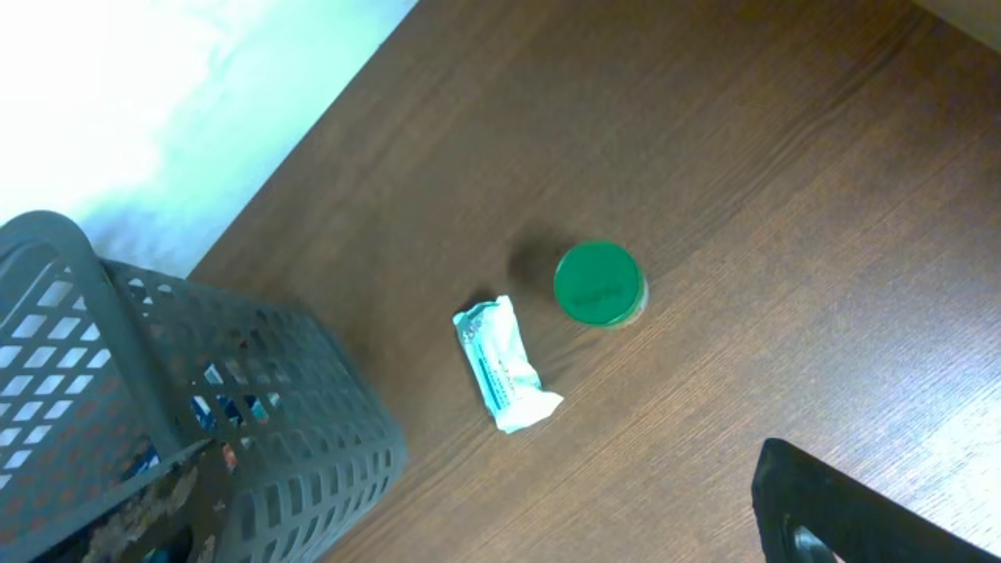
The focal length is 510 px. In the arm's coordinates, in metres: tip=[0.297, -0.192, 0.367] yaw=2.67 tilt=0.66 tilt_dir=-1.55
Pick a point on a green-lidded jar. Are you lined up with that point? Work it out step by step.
Green-lidded jar: pixel (599, 283)
Where the gripper would land, going straight down: (645, 377)
Error right in the picture: about -0.026 m
Error up in the picture: about 0.074 m
Picture right, in the arm's axes = (cos(yaw), sin(yaw)) = (cos(2.67), sin(2.67)) = (-0.891, 0.454)
Picture up, in the arm's axes = (-sin(yaw), cos(yaw)) = (-0.454, -0.891)
Move = error right * picture right + error up * picture up = -0.026 * (-0.891, 0.454) + 0.074 * (-0.454, -0.891) = (-0.010, -0.078) m
New position = tip + move = (0.297, -0.192) + (-0.010, -0.078) = (0.287, -0.270) m
Distance to move = sqrt((-0.010)^2 + (-0.078)^2) = 0.079 m
Lined up (within 0.02 m)? 0.079 >= 0.02, so no
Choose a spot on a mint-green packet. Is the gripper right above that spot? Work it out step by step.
Mint-green packet: pixel (520, 404)
Where the gripper would land, going straight down: (645, 377)
Error right in the picture: about -0.104 m
Error up in the picture: about -0.024 m
Picture right, in the arm's axes = (cos(yaw), sin(yaw)) = (cos(2.67), sin(2.67)) = (-0.891, 0.454)
Picture up, in the arm's axes = (-sin(yaw), cos(yaw)) = (-0.454, -0.891)
Move = error right * picture right + error up * picture up = -0.104 * (-0.891, 0.454) + (-0.024) * (-0.454, -0.891) = (0.104, -0.026) m
New position = tip + move = (0.297, -0.192) + (0.104, -0.026) = (0.401, -0.218) m
Distance to move = sqrt(0.104^2 + (-0.026)^2) = 0.107 m
Lined up (within 0.02 m)? 0.107 >= 0.02, so no
